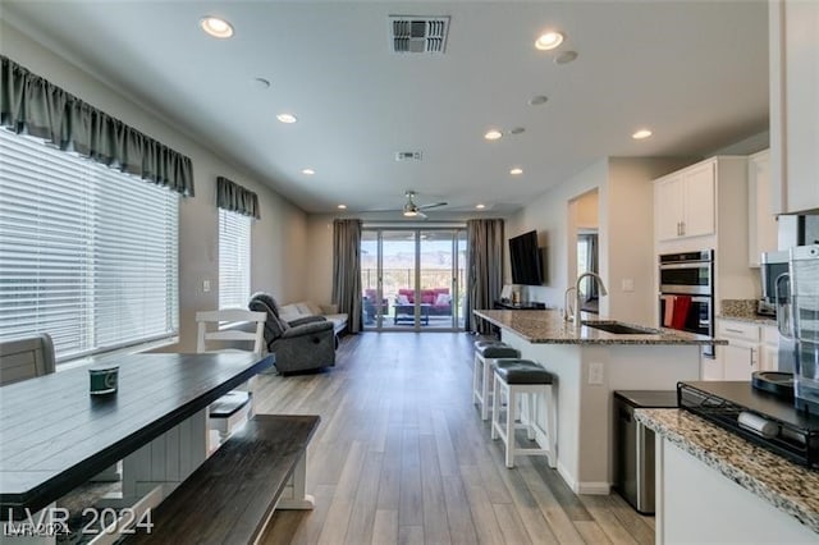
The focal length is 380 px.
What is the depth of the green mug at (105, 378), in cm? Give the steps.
Edge pixels: (89, 380), (118, 380)
Physical size: about 11.5 cm
Apparent size = 118 - 89 = 29 px
Depth = focal length * physical size / apparent size = 380 * 11.5 / 29 = 150.7 cm
